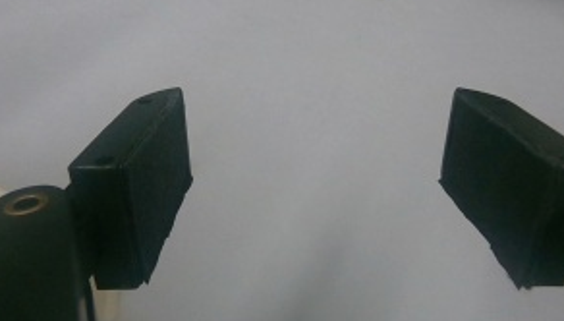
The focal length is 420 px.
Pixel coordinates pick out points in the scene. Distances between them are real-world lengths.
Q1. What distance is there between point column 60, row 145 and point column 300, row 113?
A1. 4.5 inches

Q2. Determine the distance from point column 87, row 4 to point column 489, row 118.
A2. 9.7 inches

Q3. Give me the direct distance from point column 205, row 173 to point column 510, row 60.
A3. 8.0 inches

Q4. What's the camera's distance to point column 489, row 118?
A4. 3.6 inches

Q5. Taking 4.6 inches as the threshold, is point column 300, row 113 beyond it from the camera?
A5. Yes

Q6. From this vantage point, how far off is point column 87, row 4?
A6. 10.0 inches

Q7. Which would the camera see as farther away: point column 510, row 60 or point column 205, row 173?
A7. Point column 510, row 60

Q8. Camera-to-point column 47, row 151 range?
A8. 7.4 inches

